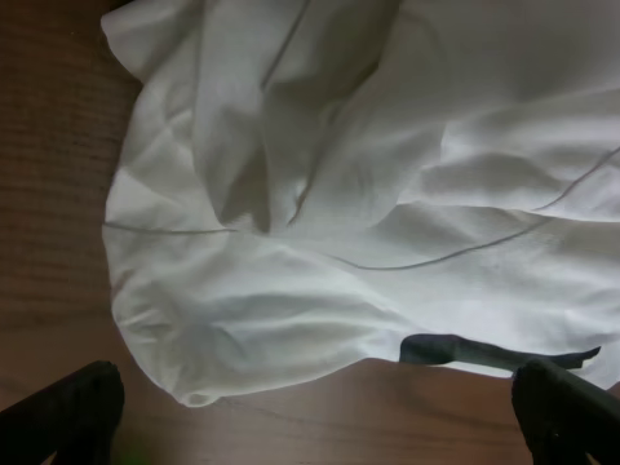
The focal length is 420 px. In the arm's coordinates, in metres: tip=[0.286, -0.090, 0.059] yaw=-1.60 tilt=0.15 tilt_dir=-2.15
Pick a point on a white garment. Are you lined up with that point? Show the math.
White garment: at (415, 167)
Where the gripper would land: (301, 285)
Offset right in the image ≈ 0.021 m
Offset up in the image ≈ 0.047 m
Image right, in the arm's axes = (cos(yaw), sin(yaw)) = (cos(-1.60), sin(-1.60)) = (-0.029, -1.000)
Image up, in the arm's axes = (-sin(yaw), cos(yaw)) = (1.000, -0.029)
Move = offset right × image right + offset up × image up = 0.021 × (-0.029, -1.000) + 0.047 × (1.000, -0.029) = (0.046, -0.022) m
Target = tip + move = (0.286, -0.090) + (0.046, -0.022) = (0.332, -0.112) m
Distance to move = √(0.046² + (-0.022)²) = 0.051 m
Lined up (within 0.02 m)? 0.051 ≥ 0.02, so no
